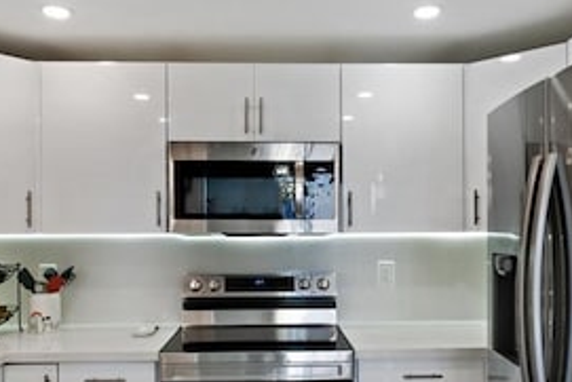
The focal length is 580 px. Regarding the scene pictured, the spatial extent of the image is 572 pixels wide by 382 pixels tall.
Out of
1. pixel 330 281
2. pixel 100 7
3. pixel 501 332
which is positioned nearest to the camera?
pixel 501 332

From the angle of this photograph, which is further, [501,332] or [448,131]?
[448,131]

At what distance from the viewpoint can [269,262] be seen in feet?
9.74

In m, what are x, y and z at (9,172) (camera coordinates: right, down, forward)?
(-1.24, -0.08, 2.64)

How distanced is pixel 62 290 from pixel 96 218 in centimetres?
50

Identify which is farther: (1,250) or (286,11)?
(1,250)

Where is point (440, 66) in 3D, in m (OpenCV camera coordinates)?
(0.74, -0.59, 2.80)

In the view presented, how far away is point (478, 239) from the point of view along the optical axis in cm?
304

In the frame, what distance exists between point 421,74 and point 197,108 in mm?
1072

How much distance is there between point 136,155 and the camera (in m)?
2.73

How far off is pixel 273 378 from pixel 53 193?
133cm

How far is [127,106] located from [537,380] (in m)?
2.10

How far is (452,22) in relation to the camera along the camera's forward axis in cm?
258

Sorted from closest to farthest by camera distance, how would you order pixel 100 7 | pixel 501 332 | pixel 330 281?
pixel 501 332 → pixel 100 7 → pixel 330 281

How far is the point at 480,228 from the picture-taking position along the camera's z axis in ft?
8.89

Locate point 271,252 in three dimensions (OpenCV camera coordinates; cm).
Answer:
(-7, 32, 297)

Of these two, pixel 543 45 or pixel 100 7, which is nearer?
pixel 100 7

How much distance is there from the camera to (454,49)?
116 inches

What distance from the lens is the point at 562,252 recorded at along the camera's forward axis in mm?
1369

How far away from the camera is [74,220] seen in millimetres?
2711

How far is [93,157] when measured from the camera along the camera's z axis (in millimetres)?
2736

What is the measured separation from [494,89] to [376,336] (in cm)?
126

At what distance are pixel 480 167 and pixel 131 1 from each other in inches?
65.8
